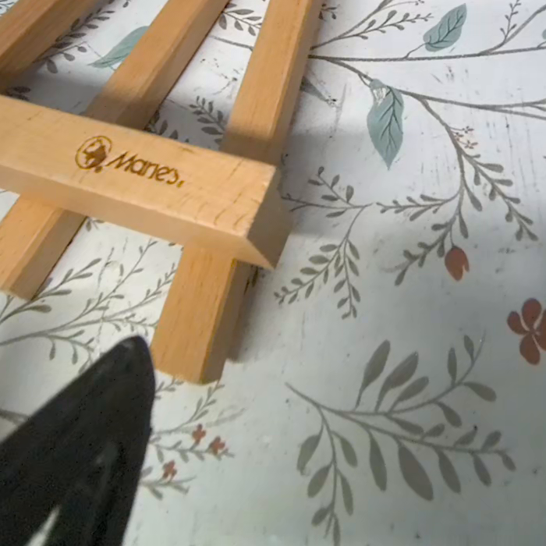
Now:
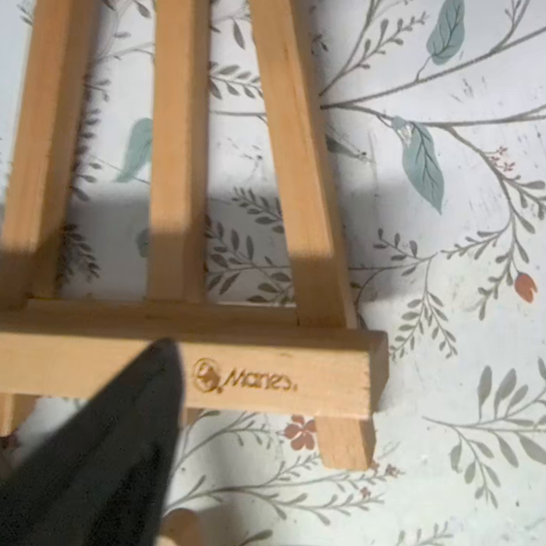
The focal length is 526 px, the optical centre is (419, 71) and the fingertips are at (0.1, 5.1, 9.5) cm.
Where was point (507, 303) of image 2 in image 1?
[431, 275]
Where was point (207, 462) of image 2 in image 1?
out of view
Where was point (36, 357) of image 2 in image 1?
out of view
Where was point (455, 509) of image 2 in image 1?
[278, 533]
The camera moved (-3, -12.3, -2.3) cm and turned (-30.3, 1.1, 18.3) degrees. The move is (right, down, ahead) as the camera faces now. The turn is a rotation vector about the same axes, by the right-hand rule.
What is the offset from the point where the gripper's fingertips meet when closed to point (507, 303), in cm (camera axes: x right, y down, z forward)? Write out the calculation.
In image 1: (431, 275)
Lens distortion: small
Corrected for the turn = (431, 275) rotated by (30.3, -1.1, -18.3) degrees = (437, -20)
Disparity in y = -20 - 303 = -323 px
Pixels from centre = -20 - 71 = -91 px
Depth = (focal length * move down - pixels from centre * move ahead) / disparity = (526 * (-12.3) - (-91) * (-2.3)) / (-323) = (-6469.8 - 209.3) / (-323) = -6679.1 / (-323) = 20.7 cm
Right of the camera ≈ 3.5 cm
Down from the camera ≈ 8.6 cm
From the fingertips = (right, down, depth) - fingertips = (3.5, 8.6, 20.7) - (0.1, 5.1, 9.5) = (3.4, 3.5, 11.2) cm
Is that point where the fingertips would close? no
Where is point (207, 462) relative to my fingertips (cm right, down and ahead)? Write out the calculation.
In image 1: out of view, so can't triangulate
Depth by eye ≈ 22.1 cm
Right of the camera ≈ -8.9 cm
Down from the camera ≈ 15.4 cm
From the fingertips = (right, down, depth) - fingertips = (-8.9, 15.4, 22.1) - (0.1, 5.1, 9.5) = (-9.0, 10.3, 12.6) cm
Is that point where the fingertips would close? no
